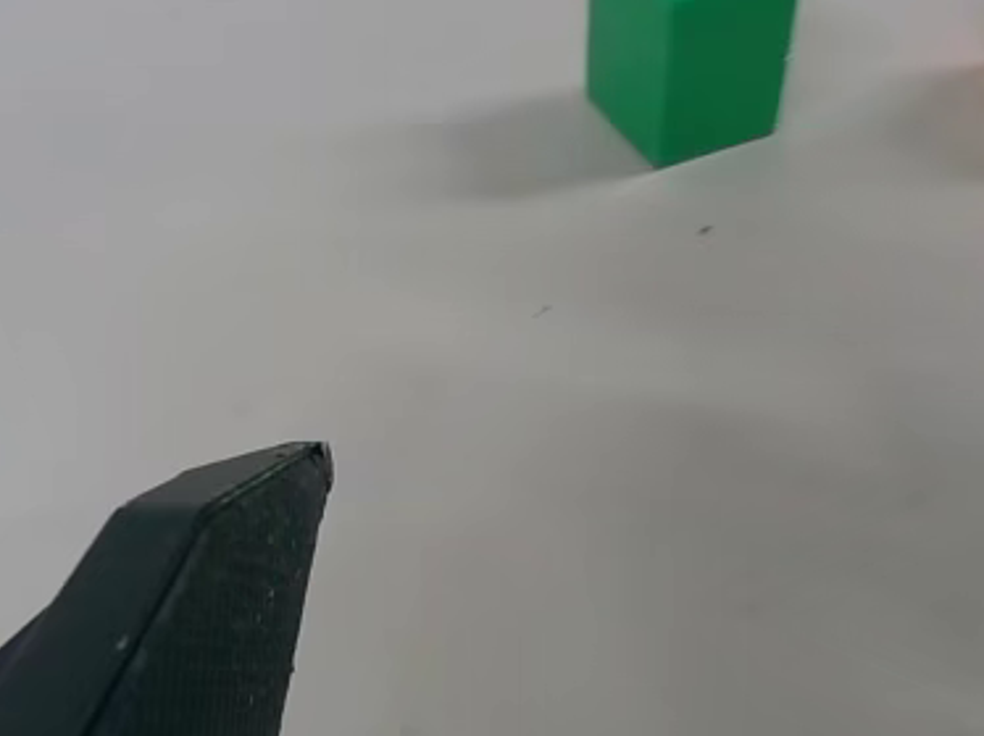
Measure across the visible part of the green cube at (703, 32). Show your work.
True size ~ 4.3 cm
Endpoints: (587, 28), (789, 35)
Apparent size = sqrt((789 - 587)**2 + (35 - 28)**2) = 202 px
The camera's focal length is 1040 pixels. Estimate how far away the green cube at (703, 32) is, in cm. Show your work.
Distance = focal length * true size / apparent size = 1040 * 4.3 / 202 = 22.1 cm
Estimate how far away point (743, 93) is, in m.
0.217
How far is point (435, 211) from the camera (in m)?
0.208
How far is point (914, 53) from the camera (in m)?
0.247
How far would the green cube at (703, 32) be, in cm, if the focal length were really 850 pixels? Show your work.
Distance = focal length * true size / apparent size = 850 * 4.3 / 202 = 18.1 cm
